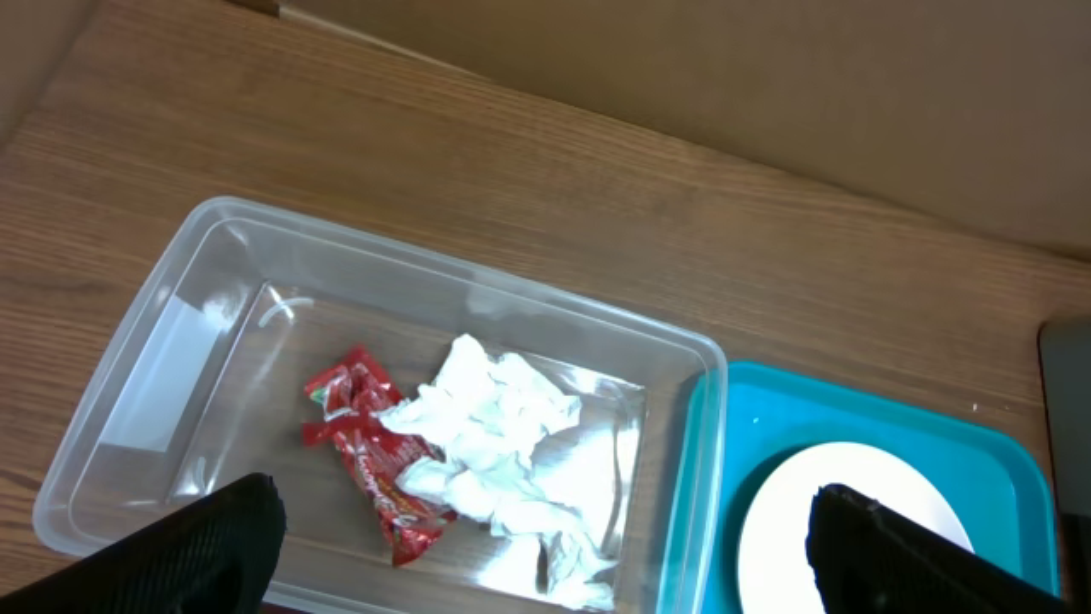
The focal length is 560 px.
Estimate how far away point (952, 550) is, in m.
0.07
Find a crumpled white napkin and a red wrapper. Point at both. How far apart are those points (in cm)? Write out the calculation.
Crumpled white napkin: pixel (495, 425), depth ≈ 37.4 cm
Red wrapper: pixel (369, 452), depth ≈ 33.4 cm
Difference in the image plane ≈ 7.3 cm
Depth difference = 37.4 - 33.4 = 4.0 cm
Straight-line distance = √(difference in the image plane² + depth difference²) = √(7.3² + 4.0²) = 8.3 cm
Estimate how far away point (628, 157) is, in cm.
48.9
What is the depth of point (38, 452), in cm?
33.7
